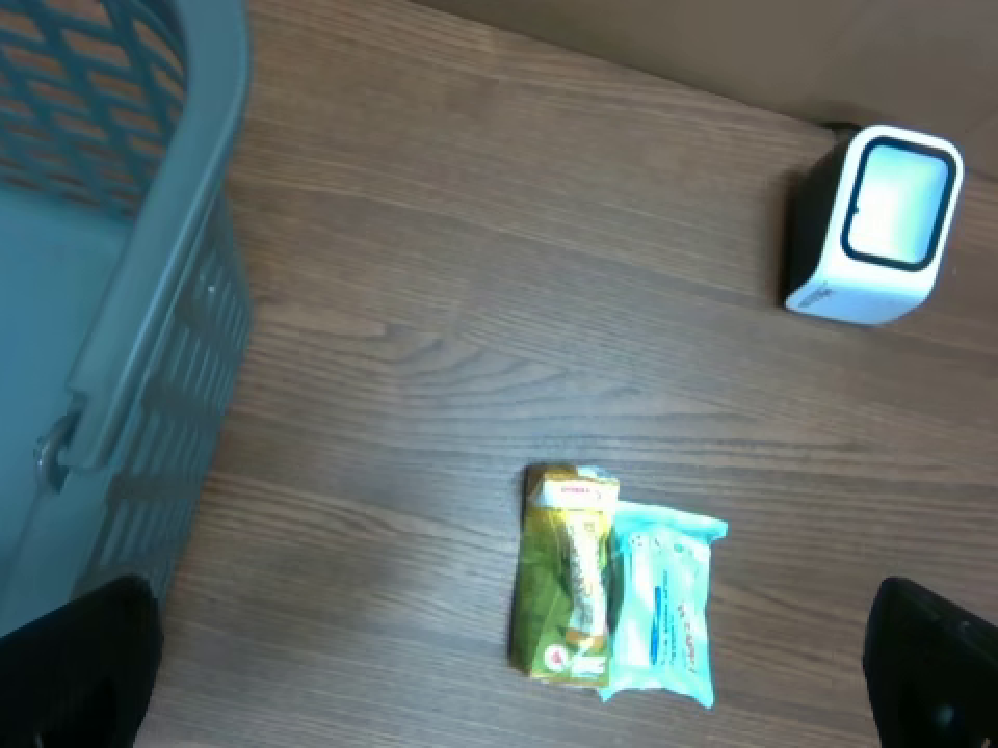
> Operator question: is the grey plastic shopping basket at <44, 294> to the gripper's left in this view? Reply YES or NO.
YES
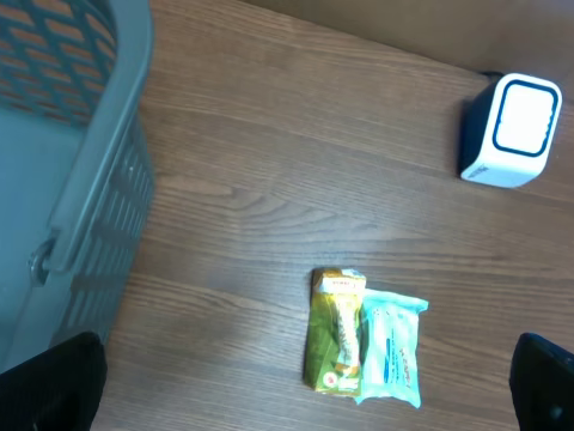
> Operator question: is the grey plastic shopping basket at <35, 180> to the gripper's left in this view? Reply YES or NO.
YES
